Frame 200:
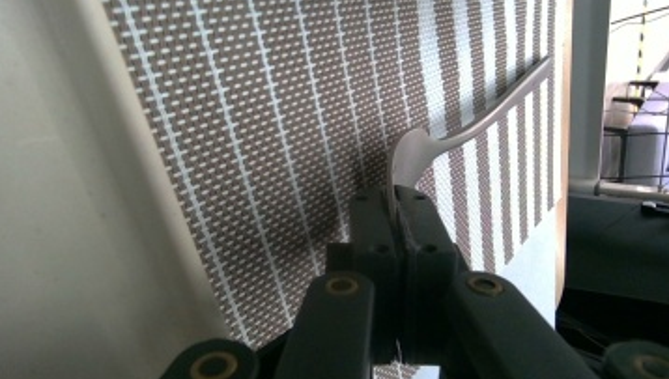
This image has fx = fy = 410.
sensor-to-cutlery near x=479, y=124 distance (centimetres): 16.3
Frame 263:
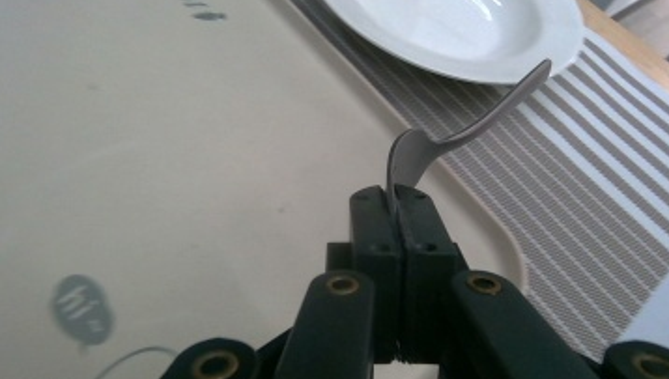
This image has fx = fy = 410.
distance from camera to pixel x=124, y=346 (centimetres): 16.3
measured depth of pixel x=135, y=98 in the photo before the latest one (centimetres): 6.9
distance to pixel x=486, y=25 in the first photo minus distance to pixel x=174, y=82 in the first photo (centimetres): 8.2
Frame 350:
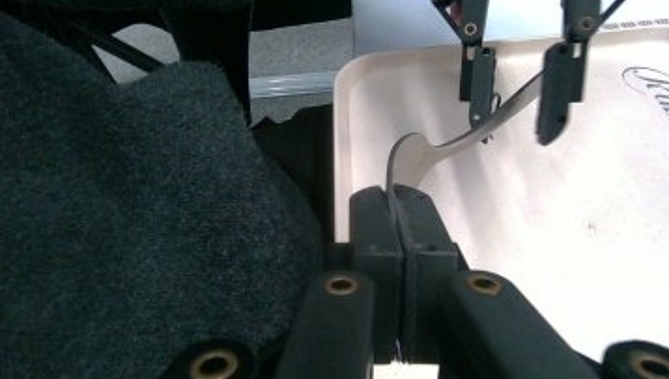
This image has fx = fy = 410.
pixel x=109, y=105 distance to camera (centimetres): 23.0
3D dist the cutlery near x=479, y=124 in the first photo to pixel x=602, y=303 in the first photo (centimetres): 270.8
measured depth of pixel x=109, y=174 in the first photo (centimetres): 6.8
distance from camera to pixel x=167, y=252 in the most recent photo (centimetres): 21.0
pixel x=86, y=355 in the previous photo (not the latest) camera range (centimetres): 15.9
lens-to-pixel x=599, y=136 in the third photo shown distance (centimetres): 24.0
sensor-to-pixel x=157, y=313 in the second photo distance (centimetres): 17.2
